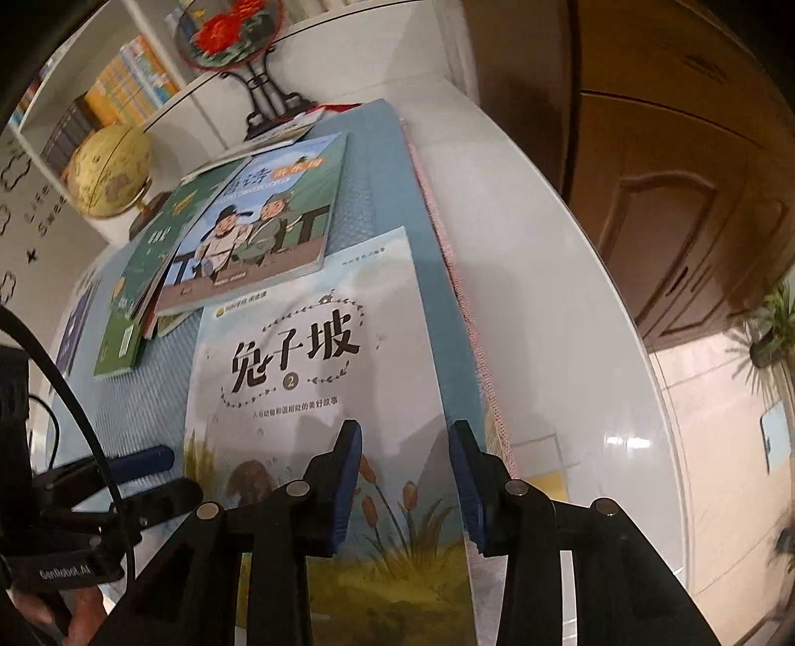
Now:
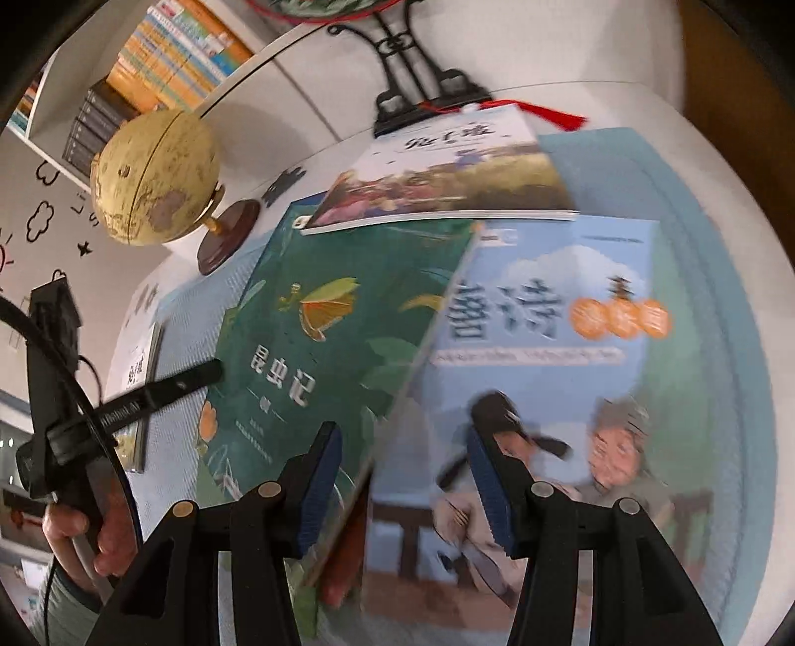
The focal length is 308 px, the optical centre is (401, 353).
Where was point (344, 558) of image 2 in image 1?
[154, 305]
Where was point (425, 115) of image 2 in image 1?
[273, 125]
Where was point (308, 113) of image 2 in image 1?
[208, 130]
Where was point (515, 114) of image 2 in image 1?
[318, 113]
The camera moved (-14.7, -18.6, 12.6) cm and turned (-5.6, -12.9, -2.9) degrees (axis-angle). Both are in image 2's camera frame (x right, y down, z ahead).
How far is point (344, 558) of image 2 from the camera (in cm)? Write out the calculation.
In image 1: (154, 305)
Lens distortion: too large to triangulate
Depth by eye ≈ 13.2 cm
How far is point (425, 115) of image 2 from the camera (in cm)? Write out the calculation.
In image 1: (273, 125)
Lens distortion: too large to triangulate
Depth by eye ≈ 28.2 cm
